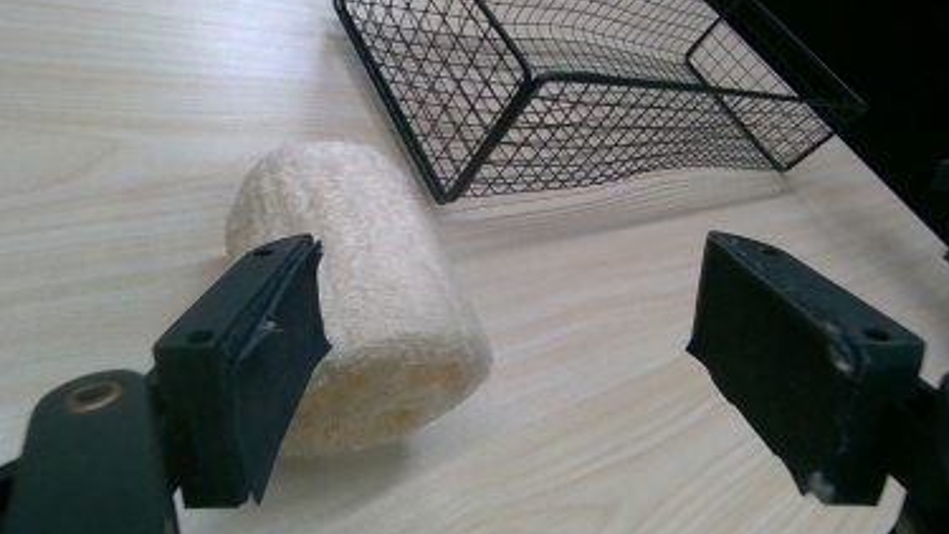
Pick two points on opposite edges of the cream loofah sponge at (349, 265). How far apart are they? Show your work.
Physical size ≈ 8.7 cm
Endpoints: (316, 143), (396, 436)
Size in pixels = √((396 - 316)² + (436 - 143)²) = 304 px
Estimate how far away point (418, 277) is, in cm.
13.8
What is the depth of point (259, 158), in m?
0.222
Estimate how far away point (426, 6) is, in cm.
35.5
